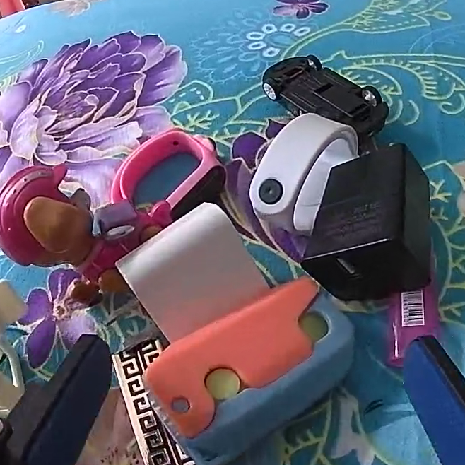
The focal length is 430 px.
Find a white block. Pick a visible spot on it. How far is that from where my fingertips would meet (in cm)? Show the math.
Where the fingertips would meet: pixel (257, 344), depth: about 12.9 cm
White block: pixel (189, 270), depth: about 14.4 cm
Ahead = object depth - fingertip depth = 14.4 - 12.9 = 1.5 cm
Right of the fingertips: about -2.3 cm
Down from the fingertips: about -2.1 cm
Straight-line distance = sqrt(ahead^2 + right^2 + down^2) = sqrt(1.5^2 + (-2.3)^2 + (-2.1)^2) = 3.5 cm
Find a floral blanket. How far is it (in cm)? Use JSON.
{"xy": [433, 51], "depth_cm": 25.3}
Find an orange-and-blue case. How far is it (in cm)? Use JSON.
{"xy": [249, 369], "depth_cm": 12.6}
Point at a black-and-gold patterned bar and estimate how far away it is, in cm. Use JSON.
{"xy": [172, 454], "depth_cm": 12.4}
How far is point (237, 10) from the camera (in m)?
0.318
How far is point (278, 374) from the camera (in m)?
0.126
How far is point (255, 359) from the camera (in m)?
0.128
